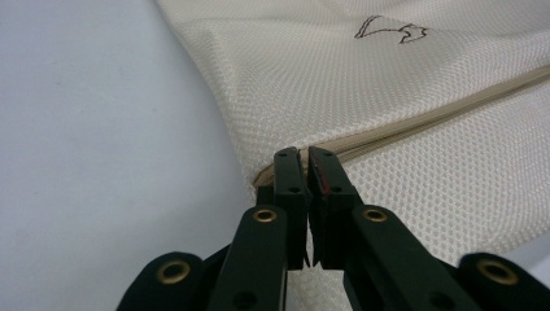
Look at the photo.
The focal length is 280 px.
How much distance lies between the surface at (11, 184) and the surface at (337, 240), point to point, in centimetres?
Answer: 21
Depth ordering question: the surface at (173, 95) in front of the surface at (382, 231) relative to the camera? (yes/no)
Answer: No.
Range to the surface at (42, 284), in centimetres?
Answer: 15
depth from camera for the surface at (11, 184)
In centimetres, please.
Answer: 18
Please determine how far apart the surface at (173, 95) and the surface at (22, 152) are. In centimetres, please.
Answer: 11
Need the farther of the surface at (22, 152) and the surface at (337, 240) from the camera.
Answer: surface at (22, 152)
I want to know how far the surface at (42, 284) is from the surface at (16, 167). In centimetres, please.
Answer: 8
